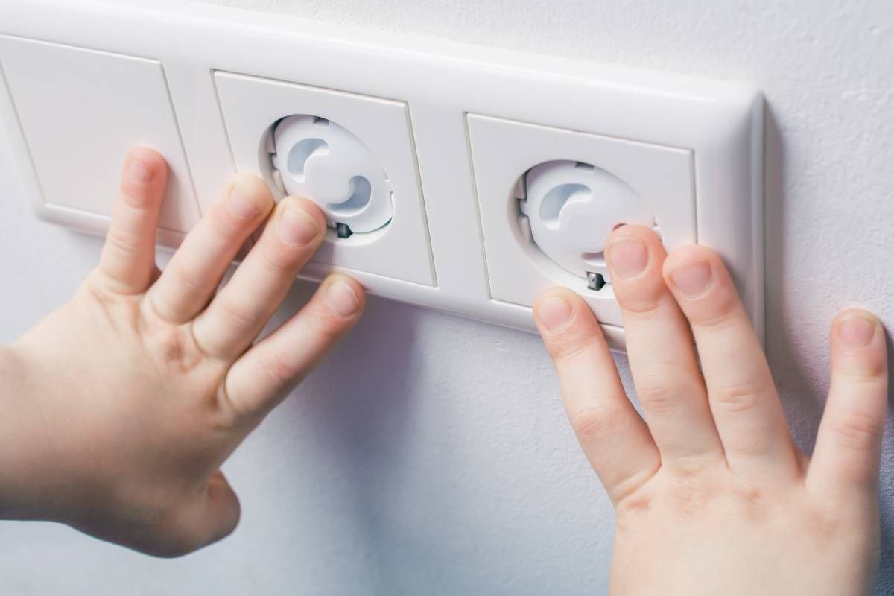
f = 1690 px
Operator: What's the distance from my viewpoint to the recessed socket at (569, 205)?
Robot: 39.8cm
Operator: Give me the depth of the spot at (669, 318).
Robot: 39.4cm
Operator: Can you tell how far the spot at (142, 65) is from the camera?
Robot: 42.9cm
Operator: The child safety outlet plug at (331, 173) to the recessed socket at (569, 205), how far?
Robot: 6.5cm
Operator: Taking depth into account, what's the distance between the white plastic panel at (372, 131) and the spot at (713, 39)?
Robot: 8.8cm
